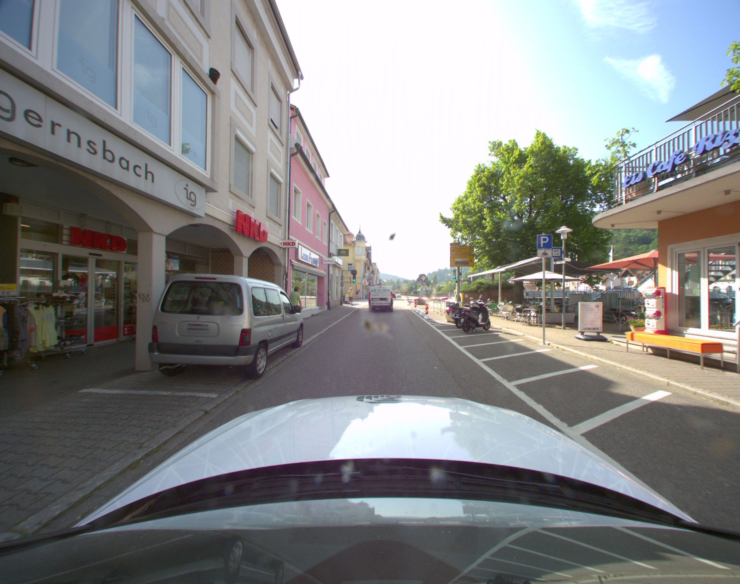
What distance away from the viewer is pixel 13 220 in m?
5.43

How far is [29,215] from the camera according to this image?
18.8 feet

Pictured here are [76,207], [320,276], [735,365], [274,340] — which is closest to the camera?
[274,340]

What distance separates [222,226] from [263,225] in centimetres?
205

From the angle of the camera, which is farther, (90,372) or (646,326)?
(646,326)

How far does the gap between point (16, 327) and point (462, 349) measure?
8.72m

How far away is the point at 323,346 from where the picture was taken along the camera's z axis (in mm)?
7724

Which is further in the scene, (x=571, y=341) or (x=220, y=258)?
(x=220, y=258)

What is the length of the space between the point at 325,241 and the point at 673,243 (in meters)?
17.4

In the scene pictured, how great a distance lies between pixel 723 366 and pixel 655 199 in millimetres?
3569

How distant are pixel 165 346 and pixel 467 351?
20.1 ft

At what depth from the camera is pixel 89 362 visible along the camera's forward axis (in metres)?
5.56

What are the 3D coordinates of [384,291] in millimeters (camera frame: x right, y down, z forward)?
(625, 84, 19266)

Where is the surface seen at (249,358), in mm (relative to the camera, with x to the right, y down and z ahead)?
(-2078, 1110, 4559)

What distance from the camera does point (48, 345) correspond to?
5180mm

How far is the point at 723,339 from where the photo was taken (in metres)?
5.98

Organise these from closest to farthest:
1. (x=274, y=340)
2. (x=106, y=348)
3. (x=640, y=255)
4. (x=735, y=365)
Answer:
(x=274, y=340) < (x=735, y=365) < (x=106, y=348) < (x=640, y=255)

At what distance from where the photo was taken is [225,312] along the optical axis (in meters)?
4.49

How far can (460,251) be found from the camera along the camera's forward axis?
1034 inches

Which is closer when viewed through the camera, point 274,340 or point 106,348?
point 274,340

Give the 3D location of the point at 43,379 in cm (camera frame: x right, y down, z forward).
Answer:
(-537, 143, 448)

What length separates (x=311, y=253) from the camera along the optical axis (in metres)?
15.7

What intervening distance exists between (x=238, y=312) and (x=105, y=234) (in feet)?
18.7
